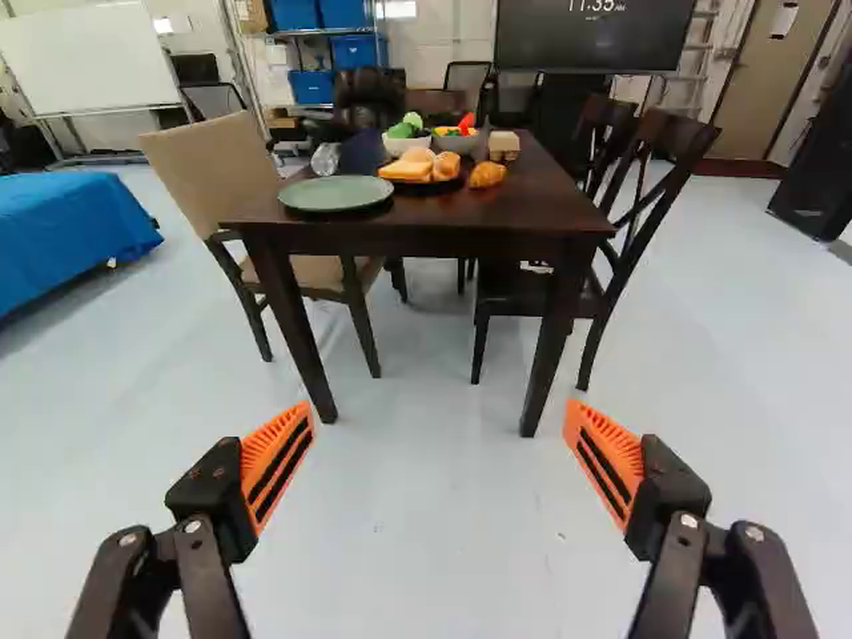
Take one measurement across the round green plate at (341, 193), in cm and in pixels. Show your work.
Physical span ~ 23.8 cm
Opposite edges: (278, 198), (392, 190)
Span in the image = sqrt((392 - 278)**2 + (198 - 190)**2) = 114 px
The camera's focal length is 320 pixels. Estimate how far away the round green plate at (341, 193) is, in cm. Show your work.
Distance from the camera = focal length * physical span / span in the image = 320 * 23.8 / 114 = 66.8 cm
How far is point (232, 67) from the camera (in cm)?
372.0
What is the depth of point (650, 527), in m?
0.11
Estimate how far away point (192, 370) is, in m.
1.26
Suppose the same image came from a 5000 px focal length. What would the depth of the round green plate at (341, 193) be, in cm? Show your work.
Distance from the camera = focal length * physical span / span in the image = 5000 * 23.8 / 114 = 1043.9 cm
